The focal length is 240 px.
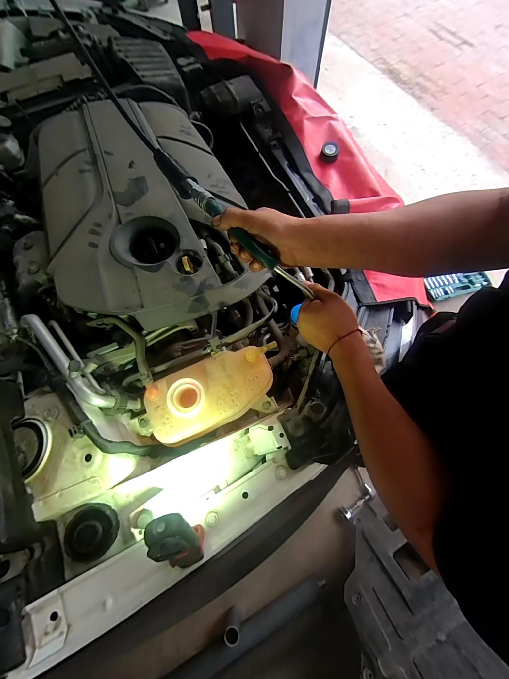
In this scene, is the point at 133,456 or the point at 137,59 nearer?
the point at 133,456

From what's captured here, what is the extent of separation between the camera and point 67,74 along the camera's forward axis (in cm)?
67.6

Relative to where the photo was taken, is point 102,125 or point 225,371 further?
point 102,125

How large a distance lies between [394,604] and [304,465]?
2.539ft

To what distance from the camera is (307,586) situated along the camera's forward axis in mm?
1035

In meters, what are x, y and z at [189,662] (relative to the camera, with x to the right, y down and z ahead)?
(-0.264, 1.315, 0.994)

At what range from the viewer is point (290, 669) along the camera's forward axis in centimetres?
90.3

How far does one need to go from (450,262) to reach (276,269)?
216 millimetres

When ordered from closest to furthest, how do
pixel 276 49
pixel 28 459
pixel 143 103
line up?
pixel 28 459 → pixel 143 103 → pixel 276 49

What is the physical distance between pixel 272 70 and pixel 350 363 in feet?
3.164

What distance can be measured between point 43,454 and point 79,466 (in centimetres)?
6.1

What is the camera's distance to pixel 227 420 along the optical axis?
43.4 centimetres

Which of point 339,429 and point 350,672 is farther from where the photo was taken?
point 350,672

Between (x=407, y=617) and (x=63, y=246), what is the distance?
1296mm

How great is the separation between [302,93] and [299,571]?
1789 millimetres

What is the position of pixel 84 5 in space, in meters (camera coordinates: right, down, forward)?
(-0.577, -1.132, 0.827)

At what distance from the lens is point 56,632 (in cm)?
30.9

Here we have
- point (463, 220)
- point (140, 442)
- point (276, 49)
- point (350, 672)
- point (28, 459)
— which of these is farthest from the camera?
point (276, 49)

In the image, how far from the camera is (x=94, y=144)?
1.778 ft

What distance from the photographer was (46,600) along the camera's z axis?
31.9cm

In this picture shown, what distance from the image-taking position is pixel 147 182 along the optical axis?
52.1 centimetres

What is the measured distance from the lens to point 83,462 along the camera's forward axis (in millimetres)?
362

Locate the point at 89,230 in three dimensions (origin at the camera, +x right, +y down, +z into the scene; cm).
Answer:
(-31.9, -20.9, 47.1)
